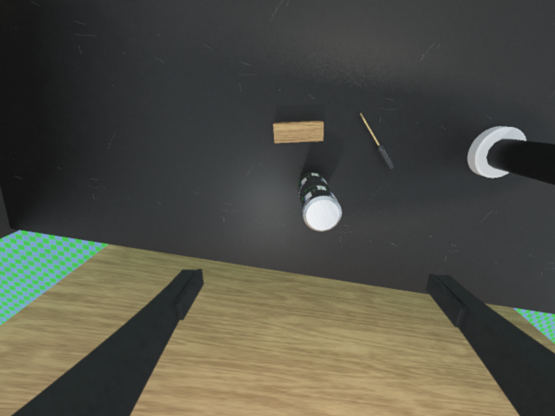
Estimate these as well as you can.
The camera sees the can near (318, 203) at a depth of 30 centimeters.
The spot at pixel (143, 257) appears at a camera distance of 79 centimeters.
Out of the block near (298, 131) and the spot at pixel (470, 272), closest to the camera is the block near (298, 131).
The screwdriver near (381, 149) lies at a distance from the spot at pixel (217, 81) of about 30 centimeters.
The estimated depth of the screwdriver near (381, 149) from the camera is 38 centimeters.
